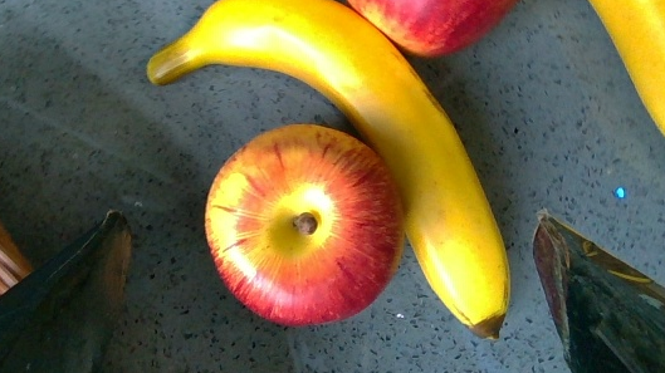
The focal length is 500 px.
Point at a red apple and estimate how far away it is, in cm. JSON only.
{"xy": [304, 230], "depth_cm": 17.2}
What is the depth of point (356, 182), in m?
0.171
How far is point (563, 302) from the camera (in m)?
0.090
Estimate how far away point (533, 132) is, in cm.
23.7
